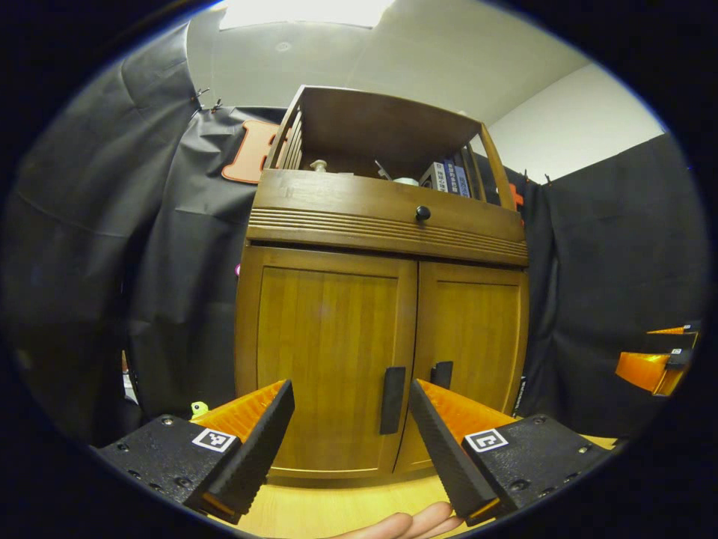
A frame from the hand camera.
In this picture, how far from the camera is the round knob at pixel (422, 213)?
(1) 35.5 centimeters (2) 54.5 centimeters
1

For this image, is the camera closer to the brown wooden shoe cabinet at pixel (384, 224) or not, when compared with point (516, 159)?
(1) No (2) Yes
2

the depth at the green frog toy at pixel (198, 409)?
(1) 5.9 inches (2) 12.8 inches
2

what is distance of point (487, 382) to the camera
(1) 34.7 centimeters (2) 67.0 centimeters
1

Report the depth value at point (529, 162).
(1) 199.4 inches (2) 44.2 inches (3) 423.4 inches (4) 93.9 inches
2

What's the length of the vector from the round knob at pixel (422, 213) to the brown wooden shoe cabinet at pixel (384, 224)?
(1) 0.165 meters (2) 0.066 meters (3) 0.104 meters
2

